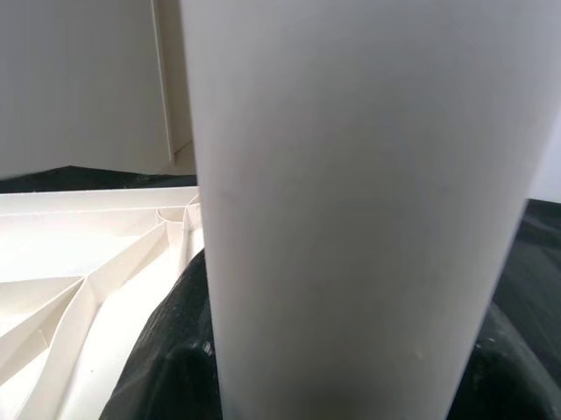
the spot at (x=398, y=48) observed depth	42 mm
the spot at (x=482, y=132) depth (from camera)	47 mm
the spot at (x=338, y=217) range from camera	49 mm
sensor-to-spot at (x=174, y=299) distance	66 mm
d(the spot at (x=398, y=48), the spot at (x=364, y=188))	18 mm
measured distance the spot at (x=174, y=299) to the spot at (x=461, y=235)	50 mm
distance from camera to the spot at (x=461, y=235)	53 mm
